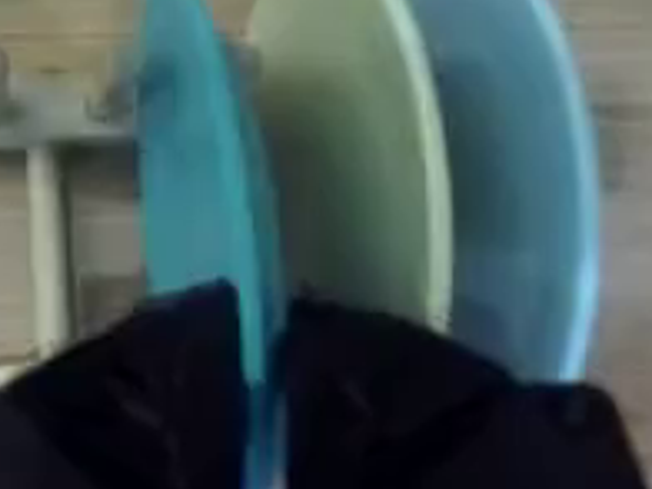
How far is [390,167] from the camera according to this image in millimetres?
210

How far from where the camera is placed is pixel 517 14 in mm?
214

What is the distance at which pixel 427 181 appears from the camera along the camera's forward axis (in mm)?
199

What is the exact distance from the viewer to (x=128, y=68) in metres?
0.286

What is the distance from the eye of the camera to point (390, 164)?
20.8 centimetres

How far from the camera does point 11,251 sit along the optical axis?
29.2 centimetres

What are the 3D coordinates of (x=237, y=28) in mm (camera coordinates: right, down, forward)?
(-23, -55, 310)

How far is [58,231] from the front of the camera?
289 mm

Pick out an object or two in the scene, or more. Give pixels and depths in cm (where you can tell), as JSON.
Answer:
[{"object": "yellow plate", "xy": [347, 114], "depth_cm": 22.1}, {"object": "dish rack", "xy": [24, 148], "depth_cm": 29.3}, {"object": "turquoise plate", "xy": [191, 148]}]

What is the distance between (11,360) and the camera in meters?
0.285

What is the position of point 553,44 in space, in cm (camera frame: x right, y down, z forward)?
(3.8, -3.4, 20.7)

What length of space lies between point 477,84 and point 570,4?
4.67 inches

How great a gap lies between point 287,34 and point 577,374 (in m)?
0.089
